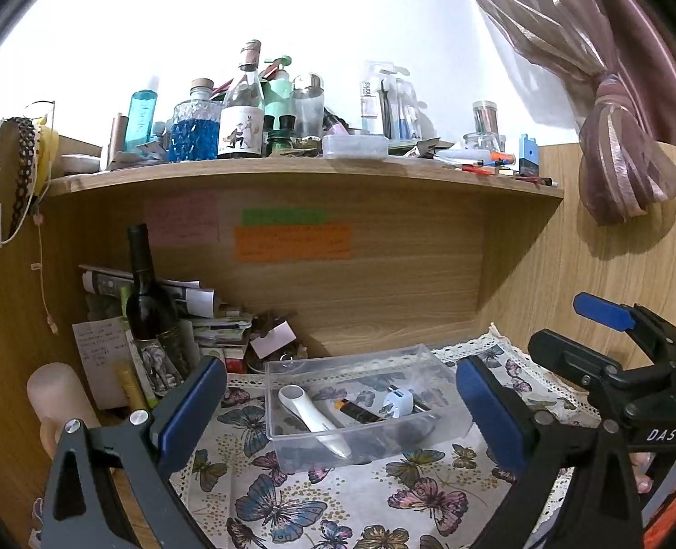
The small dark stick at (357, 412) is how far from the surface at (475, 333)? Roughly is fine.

16 in

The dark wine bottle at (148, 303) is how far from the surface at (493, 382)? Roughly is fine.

14 in

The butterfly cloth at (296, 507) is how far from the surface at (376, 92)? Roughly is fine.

24 in

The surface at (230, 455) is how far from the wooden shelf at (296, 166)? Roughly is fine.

14 in

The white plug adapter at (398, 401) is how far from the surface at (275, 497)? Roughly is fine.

8 in

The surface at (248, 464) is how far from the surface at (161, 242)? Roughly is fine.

15 in

